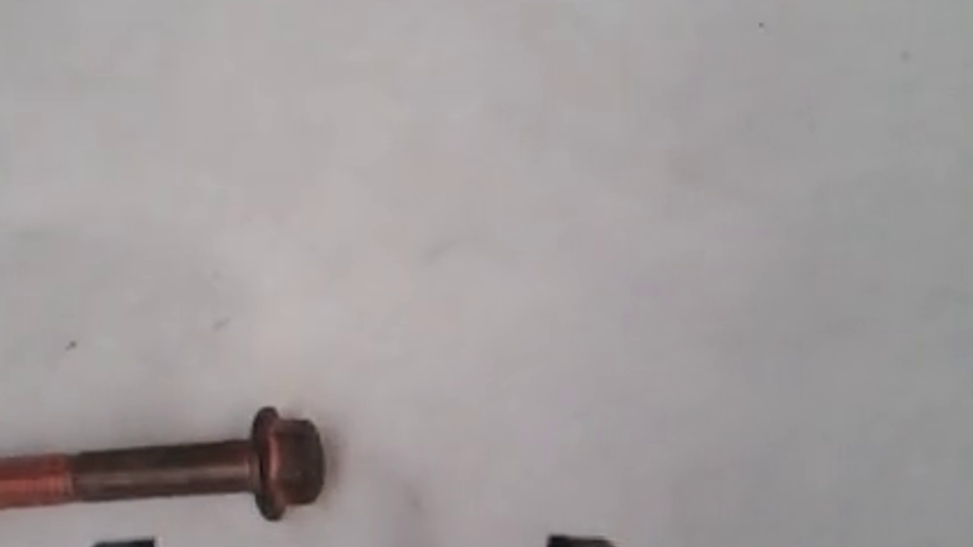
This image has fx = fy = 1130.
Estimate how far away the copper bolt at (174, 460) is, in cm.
22.2
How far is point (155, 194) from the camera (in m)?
0.24
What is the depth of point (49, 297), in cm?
24.0
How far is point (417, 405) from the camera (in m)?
0.23
